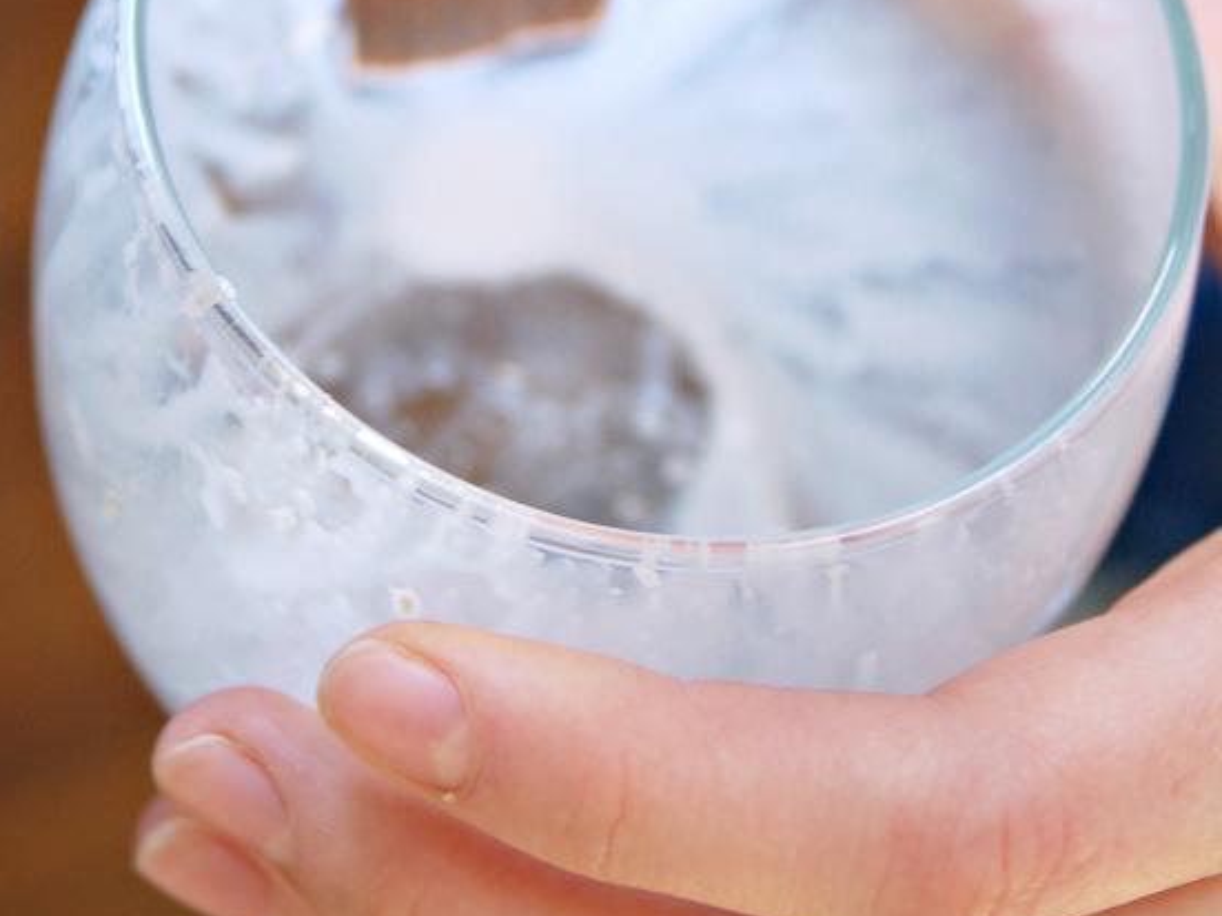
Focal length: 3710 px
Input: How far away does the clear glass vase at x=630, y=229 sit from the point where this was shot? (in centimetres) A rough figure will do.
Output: 32 centimetres, roughly.
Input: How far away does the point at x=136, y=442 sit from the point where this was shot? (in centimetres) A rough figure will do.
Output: 26 centimetres, roughly.
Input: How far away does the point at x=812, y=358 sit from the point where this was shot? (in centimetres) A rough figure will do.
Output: 32 centimetres, roughly.
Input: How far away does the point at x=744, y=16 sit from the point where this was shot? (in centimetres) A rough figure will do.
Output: 31 centimetres, roughly.
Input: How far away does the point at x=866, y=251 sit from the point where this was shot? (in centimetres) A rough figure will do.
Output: 31 centimetres, roughly.
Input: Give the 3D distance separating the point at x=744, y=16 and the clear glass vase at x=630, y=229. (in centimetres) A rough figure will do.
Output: Looks like 2 centimetres.
